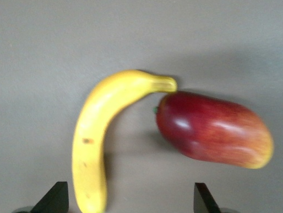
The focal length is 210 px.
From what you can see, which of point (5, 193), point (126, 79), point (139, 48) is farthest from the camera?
point (5, 193)

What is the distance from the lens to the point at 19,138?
0.275m

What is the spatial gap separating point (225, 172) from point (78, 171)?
0.558 ft

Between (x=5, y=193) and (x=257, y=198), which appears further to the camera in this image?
(x=5, y=193)

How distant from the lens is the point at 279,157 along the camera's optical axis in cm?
24.0

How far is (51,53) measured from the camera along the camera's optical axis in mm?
256

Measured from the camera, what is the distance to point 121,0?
0.239 meters

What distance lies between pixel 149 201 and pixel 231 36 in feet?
0.711

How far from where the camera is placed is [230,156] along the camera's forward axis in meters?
0.197

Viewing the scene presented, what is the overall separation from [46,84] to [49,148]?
0.266 ft

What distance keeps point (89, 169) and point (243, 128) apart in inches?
6.38

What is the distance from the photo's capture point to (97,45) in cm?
24.9

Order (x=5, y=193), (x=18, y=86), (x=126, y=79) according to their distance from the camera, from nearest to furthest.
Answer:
(x=126, y=79)
(x=18, y=86)
(x=5, y=193)

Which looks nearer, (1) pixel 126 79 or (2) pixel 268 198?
(1) pixel 126 79

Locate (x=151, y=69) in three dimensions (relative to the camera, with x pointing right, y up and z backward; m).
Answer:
(0.011, 0.042, -0.245)

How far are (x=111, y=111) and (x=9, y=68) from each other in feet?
0.480

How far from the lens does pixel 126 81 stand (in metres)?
0.220

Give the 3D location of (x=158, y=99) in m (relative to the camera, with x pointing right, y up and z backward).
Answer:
(0.020, 0.008, -0.248)

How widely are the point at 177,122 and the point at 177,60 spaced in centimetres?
7.9

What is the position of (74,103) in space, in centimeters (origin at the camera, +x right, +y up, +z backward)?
(-8.2, 0.4, -26.1)

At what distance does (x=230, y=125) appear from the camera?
0.190 m

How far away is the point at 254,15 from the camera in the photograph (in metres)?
0.225

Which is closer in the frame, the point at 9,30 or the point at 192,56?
the point at 192,56
